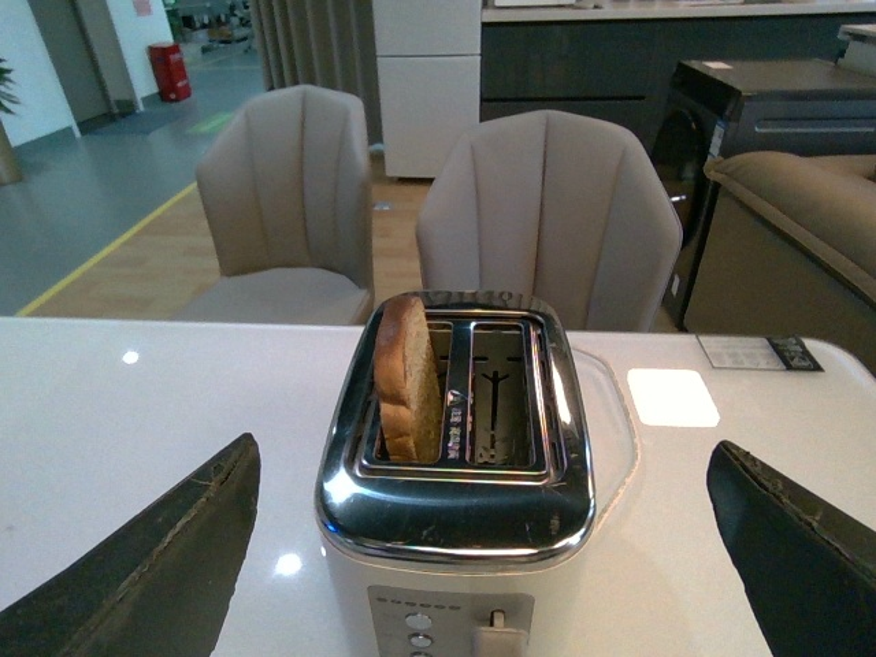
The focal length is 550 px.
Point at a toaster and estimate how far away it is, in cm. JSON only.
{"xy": [455, 557], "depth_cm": 25.5}
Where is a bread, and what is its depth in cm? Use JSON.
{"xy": [405, 375], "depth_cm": 32.6}
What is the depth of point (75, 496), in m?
0.534
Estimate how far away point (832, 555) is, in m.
0.072
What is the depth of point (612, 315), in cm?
111.1
